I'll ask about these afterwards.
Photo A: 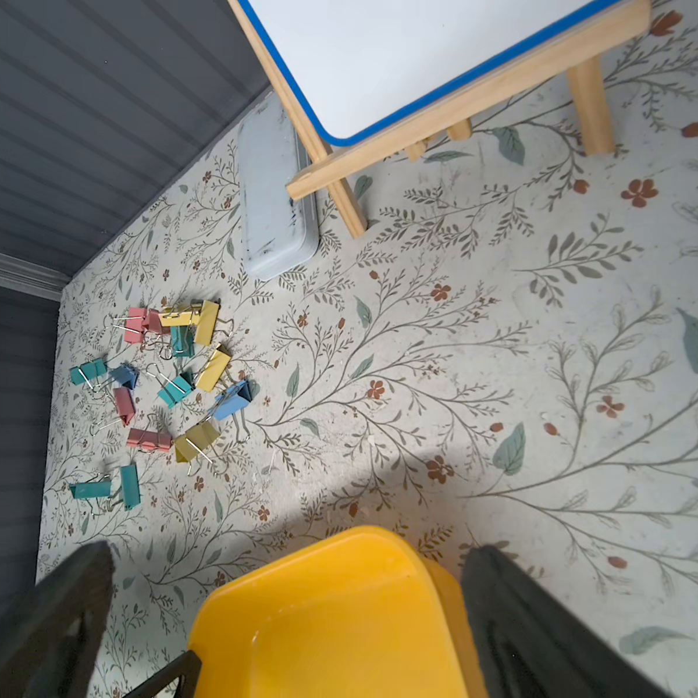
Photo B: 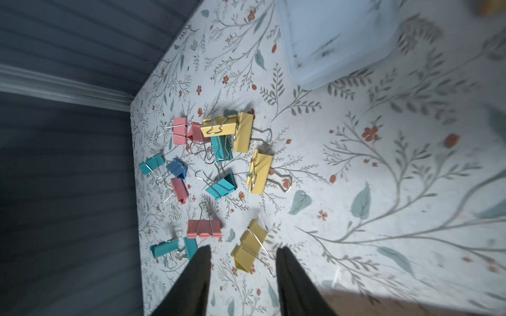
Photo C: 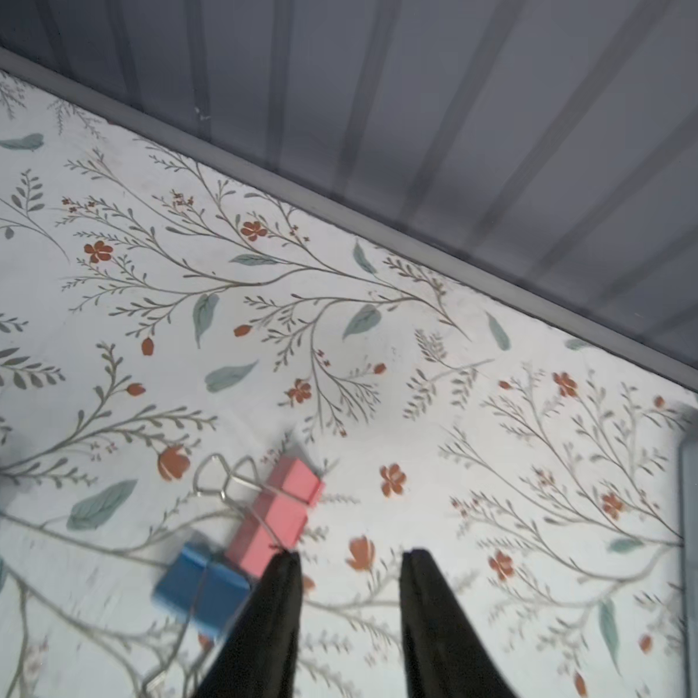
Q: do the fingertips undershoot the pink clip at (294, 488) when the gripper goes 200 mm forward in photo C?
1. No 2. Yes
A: 1. No
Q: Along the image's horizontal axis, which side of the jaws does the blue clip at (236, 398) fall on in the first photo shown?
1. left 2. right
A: 1. left
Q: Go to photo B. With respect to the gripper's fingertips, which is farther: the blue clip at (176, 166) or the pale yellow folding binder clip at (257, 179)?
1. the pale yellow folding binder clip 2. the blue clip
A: 2. the blue clip
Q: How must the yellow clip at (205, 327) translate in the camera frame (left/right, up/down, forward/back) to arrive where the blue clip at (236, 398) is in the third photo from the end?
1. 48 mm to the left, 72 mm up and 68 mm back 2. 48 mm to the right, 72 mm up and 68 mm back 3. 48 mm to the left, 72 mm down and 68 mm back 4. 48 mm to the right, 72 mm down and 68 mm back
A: 4. 48 mm to the right, 72 mm down and 68 mm back
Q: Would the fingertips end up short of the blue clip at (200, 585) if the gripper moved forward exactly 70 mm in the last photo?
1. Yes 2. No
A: 2. No
